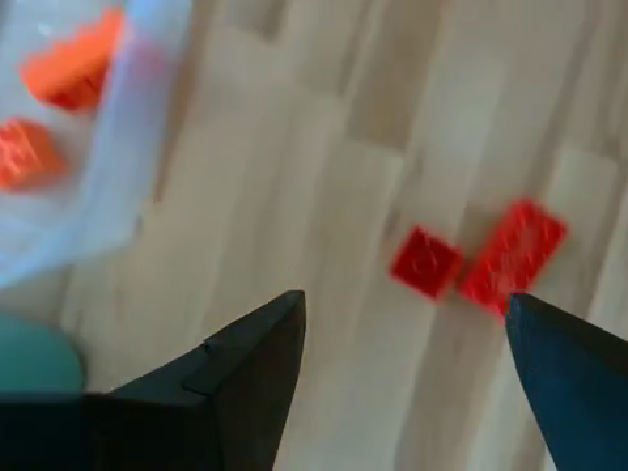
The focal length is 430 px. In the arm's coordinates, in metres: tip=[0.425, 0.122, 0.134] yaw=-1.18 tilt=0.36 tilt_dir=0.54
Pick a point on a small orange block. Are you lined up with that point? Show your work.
Small orange block: pixel (22, 162)
Where the gripper would land: (408, 276)
Gap right in the image ≈ -0.215 m
Gap up in the image ≈ 0.065 m
Image right, in the arm's axes = (cos(yaw), sin(yaw)) = (cos(-1.18), sin(-1.18)) = (0.381, -0.925)
Image up, in the arm's axes = (-sin(yaw), cos(yaw)) = (0.925, 0.381)
Move = gap right × image right + gap up × image up = -0.215 × (0.381, -0.925) + 0.065 × (0.925, 0.381) = (-0.022, 0.224) m
New position = tip + move = (0.425, 0.122) + (-0.022, 0.224) = (0.403, 0.346) m
Length of the move = √((-0.022)² + 0.224²) = 0.225 m
Lined up (within 0.02 m)? 0.225 ≥ 0.02, so no
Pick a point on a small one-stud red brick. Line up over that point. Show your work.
Small one-stud red brick: pixel (427, 262)
Where the gripper would land: (408, 276)
Gap right in the image ≈ 0.010 m
Gap up in the image ≈ 0.008 m
Image right, in the arm's axes = (cos(yaw), sin(yaw)) = (cos(-1.18), sin(-1.18)) = (0.381, -0.925)
Image up, in the arm's axes = (-sin(yaw), cos(yaw)) = (0.925, 0.381)
Move = gap right × image right + gap up × image up = 0.010 × (0.381, -0.925) + 0.008 × (0.925, 0.381) = (0.011, -0.006) m
New position = tip + move = (0.425, 0.122) + (0.011, -0.006) = (0.436, 0.116) m
Length of the move = √(0.011² + (-0.006)²) = 0.013 m
Lined up before moving (within 0.02 m)? 0.013 < 0.02, so yes
